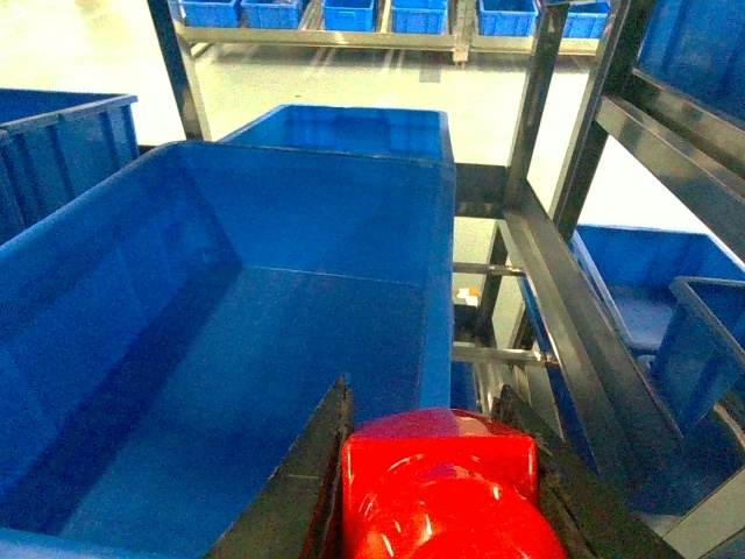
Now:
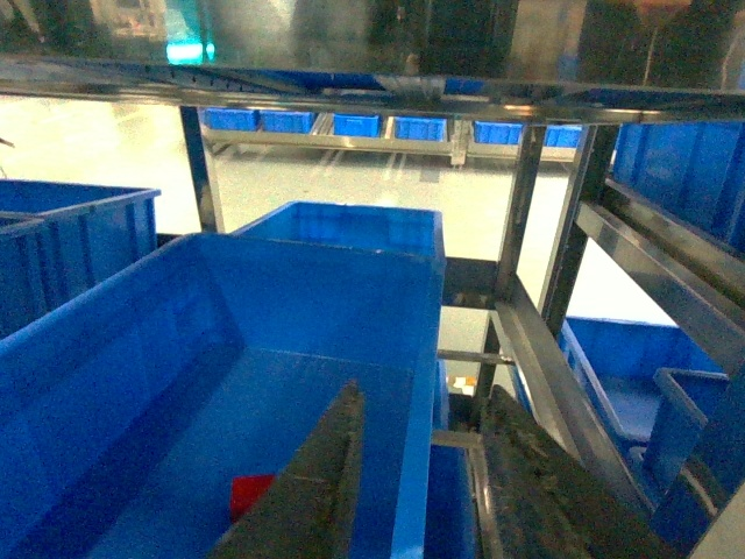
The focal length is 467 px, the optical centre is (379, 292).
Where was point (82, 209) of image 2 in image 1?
[49, 118]
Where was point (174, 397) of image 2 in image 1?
[170, 321]
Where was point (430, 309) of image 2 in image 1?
[440, 220]
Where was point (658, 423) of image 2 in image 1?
[670, 331]
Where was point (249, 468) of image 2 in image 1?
[254, 392]
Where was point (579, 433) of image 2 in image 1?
[594, 347]
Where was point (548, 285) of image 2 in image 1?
[561, 191]
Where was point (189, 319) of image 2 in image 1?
[178, 238]
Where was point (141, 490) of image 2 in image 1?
[144, 418]
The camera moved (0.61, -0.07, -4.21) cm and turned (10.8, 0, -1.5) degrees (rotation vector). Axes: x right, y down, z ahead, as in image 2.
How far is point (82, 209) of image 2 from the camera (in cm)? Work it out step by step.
Same point in image 1: (49, 118)
Lens distortion: small
With the camera's turn undone = (49, 118) rotated by (-10.8, 0, 1.5) degrees = (69, 205)
Disparity in x = 69 - 82 = -13 px
Pixels from centre = 69 - 379 = -310 px
Depth = (focal length * move right - pixels from centre * move ahead) / disparity = (467 * 0.61 - (-310) * (-4.21)) / (-13) = (284.87 - 1305.1) / (-13) = -1020.23 / (-13) = 78.5 cm
